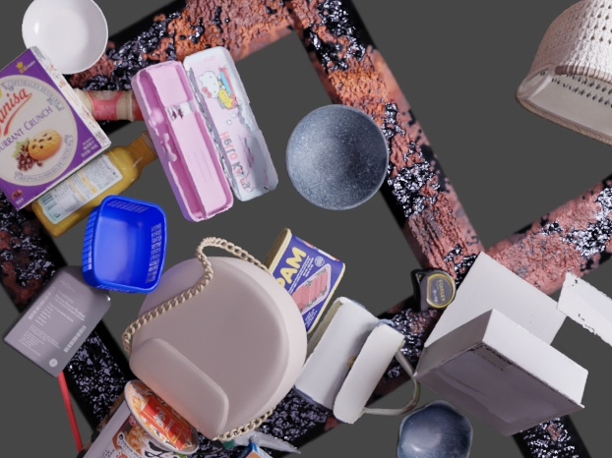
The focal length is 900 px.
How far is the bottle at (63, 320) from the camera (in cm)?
115.7
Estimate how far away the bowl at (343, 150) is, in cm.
119.6
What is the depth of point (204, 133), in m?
1.141
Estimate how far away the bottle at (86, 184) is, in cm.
115.2
